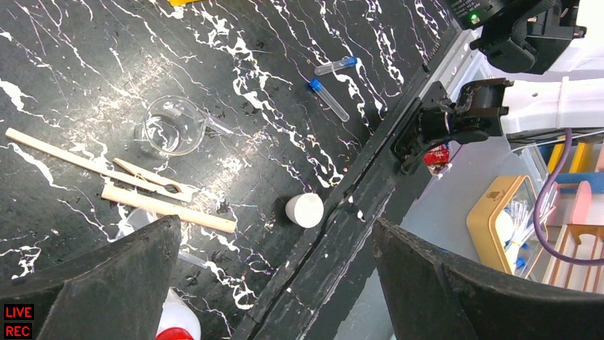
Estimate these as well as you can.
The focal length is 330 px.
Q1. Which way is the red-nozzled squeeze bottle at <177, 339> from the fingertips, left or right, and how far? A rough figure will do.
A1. left by 7 centimetres

